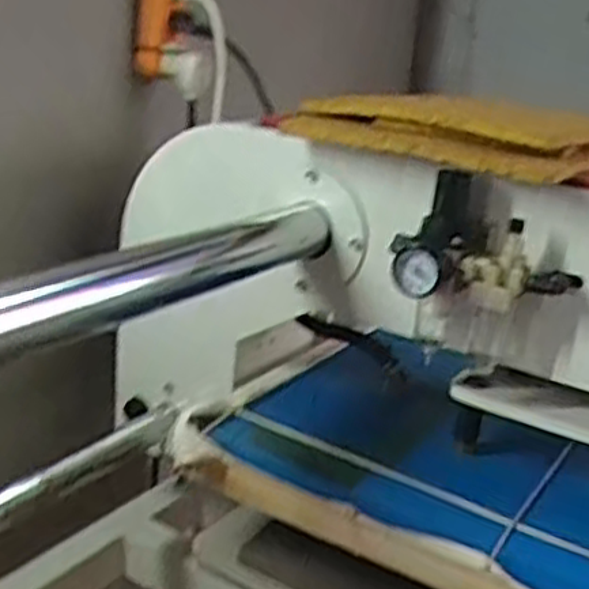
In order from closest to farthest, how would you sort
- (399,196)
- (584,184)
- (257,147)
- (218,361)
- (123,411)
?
(584,184) → (399,196) → (257,147) → (218,361) → (123,411)

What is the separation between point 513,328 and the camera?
68.5cm

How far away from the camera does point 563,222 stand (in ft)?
2.156

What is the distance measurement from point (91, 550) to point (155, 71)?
556mm

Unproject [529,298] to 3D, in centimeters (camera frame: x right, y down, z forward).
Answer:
(18.3, 0.3, 66.8)

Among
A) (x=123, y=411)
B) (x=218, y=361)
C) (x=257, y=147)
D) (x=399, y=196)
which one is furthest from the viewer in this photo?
(x=123, y=411)

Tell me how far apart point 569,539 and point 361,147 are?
13.86 inches

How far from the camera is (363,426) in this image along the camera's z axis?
34.76 inches

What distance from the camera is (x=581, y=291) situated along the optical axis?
67.1cm

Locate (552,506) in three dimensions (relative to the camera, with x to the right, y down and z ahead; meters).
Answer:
(0.206, 0.169, 0.686)

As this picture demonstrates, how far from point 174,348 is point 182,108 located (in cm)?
30.2

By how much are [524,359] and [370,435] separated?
8.96 inches

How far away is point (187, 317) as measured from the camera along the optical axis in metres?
0.877

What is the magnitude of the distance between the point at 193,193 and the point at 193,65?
19.8 centimetres

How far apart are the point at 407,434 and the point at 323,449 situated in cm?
14.8

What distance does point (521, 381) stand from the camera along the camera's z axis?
0.729m

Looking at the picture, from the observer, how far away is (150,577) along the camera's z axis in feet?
3.333

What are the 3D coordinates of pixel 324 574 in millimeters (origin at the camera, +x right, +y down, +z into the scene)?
(27, 248, 770)

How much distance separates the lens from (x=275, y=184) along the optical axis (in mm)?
825

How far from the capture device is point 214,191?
0.872 m

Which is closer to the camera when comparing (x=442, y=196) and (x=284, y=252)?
(x=442, y=196)

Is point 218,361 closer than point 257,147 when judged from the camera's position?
No

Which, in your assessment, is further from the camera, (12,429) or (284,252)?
(12,429)
